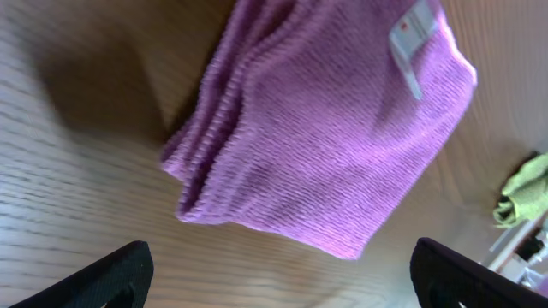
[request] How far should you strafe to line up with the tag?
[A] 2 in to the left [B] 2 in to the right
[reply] [B]
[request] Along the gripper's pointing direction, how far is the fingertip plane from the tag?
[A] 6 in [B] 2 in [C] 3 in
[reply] [B]
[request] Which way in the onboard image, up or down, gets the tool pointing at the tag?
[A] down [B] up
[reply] [B]
